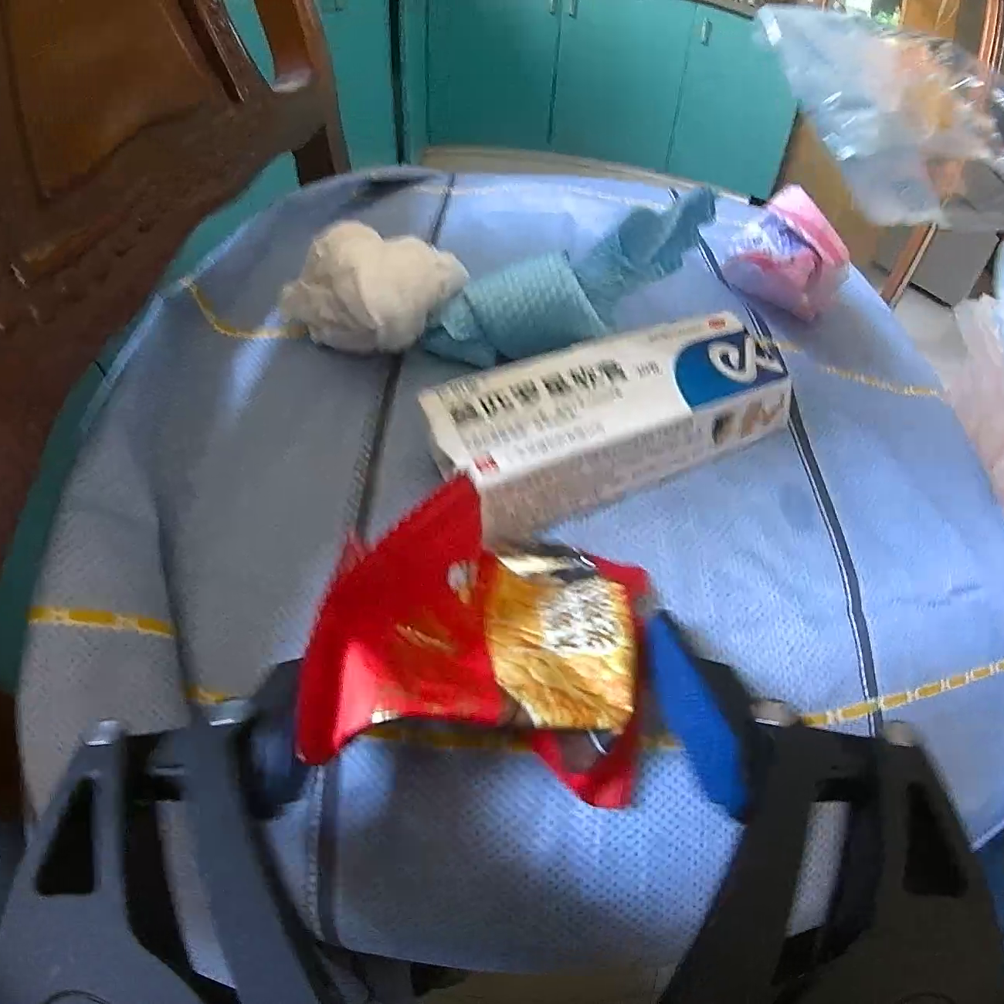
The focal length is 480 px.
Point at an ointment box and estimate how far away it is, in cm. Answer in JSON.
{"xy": [613, 402], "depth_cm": 13.6}
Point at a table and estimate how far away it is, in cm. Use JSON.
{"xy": [907, 541], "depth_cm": 13.5}
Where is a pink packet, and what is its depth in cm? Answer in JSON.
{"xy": [791, 263], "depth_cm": 16.6}
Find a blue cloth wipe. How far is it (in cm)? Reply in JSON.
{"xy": [559, 298], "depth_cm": 15.0}
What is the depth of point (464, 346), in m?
0.166
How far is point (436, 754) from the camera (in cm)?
10.4
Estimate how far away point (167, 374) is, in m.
0.147
